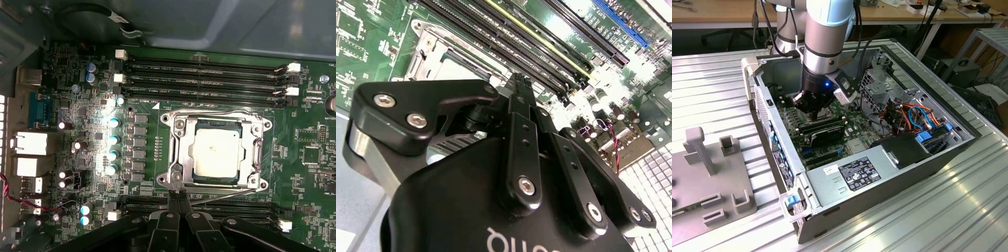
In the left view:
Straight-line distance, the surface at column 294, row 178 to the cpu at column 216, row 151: 3.3 inches.
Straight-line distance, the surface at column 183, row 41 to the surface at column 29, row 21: 4.5 inches.
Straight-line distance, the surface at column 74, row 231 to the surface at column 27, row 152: 3.3 inches.
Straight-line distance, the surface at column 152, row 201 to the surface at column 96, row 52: 5.7 inches.
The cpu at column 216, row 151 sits 7.3 inches from the camera.
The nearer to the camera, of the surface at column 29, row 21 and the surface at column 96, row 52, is the surface at column 29, row 21.
